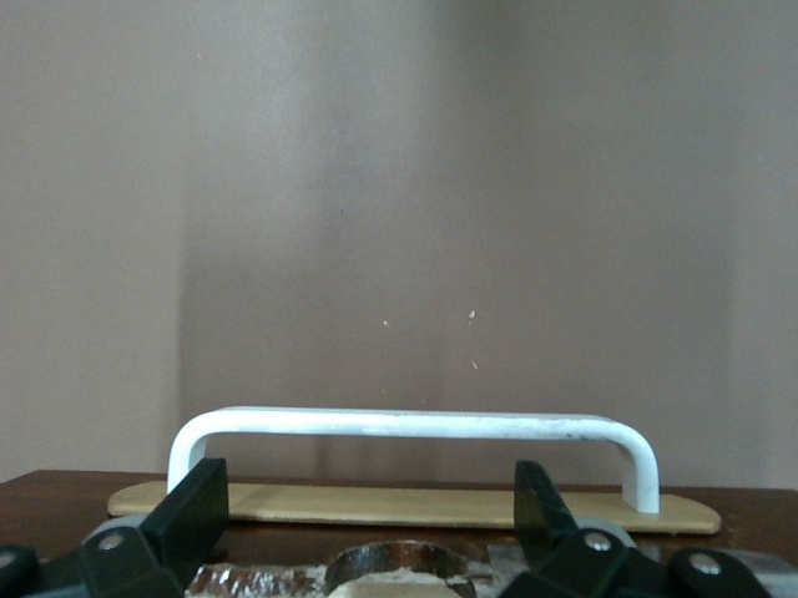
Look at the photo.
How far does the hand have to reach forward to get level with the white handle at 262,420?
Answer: 1.4 centimeters
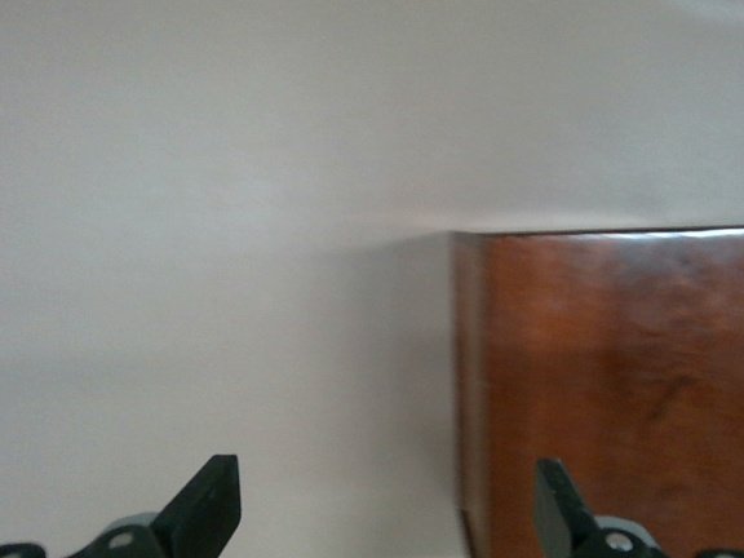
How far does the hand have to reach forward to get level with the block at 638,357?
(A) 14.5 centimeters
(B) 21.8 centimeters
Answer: B
